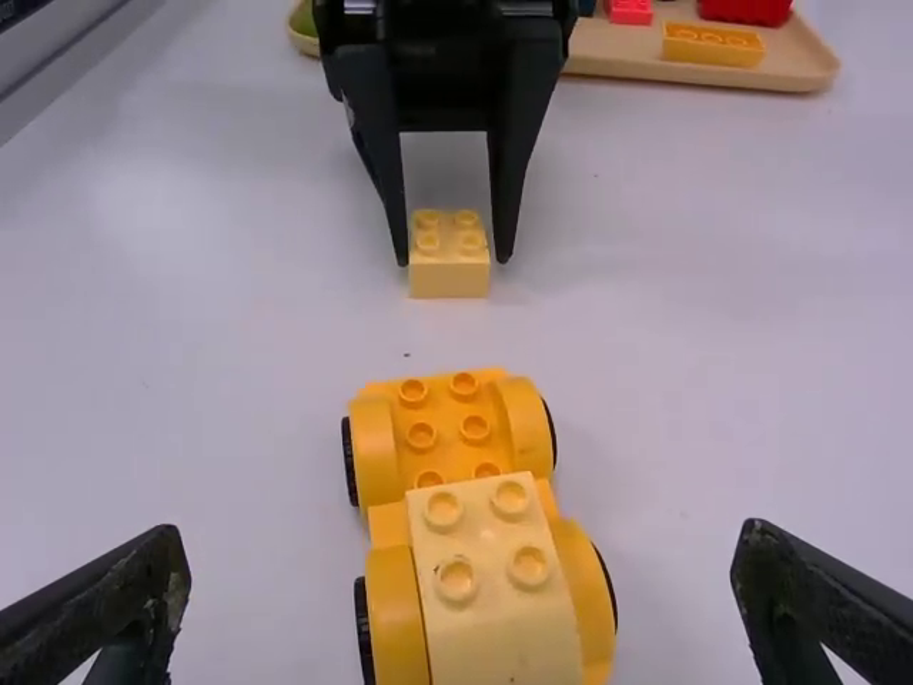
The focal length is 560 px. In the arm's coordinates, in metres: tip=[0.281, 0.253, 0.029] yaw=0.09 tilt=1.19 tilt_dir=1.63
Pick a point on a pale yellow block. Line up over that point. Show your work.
Pale yellow block: at (492, 584)
Spot straight below the gripper: (454, 607)
Offset right in the image ≈ 0.009 m
Offset up in the image ≈ 0.005 m
Image right, in the arm's axes = (cos(yaw), sin(yaw)) = (cos(0.09), sin(0.09)) = (0.996, 0.090)
Image up, in the arm's axes = (-sin(yaw), cos(yaw)) = (-0.090, 0.996)
Move = offset right · image right + offset up · image up = 0.009 · (0.996, 0.090) + 0.005 · (-0.090, 0.996) = (0.009, 0.006) m
Target = tip + move = (0.281, 0.253) + (0.009, 0.006) = (0.290, 0.259) m
Distance to move = √(0.009² + 0.006²) = 0.011 m
Lined up before moving (within 0.02 m)? 0.011 < 0.02, so yes
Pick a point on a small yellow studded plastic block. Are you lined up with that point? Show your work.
Small yellow studded plastic block: at (699, 43)
Spot straight below the gripper: (454, 607)
Offset right in the image ≈ 0.155 m
Offset up in the image ≈ 0.343 m
Image right, in the arm's axes = (cos(yaw), sin(yaw)) = (cos(0.09), sin(0.09)) = (0.996, 0.090)
Image up, in the arm's axes = (-sin(yaw), cos(yaw)) = (-0.090, 0.996)
Move = offset right · image right + offset up · image up = 0.155 · (0.996, 0.090) + 0.343 · (-0.090, 0.996) = (0.124, 0.356) m
Target = tip + move = (0.281, 0.253) + (0.124, 0.356) = (0.405, 0.609) m
Distance to move = √(0.124² + 0.356²) = 0.377 m
Lined up (within 0.02 m)? 0.377 ≥ 0.02, so no
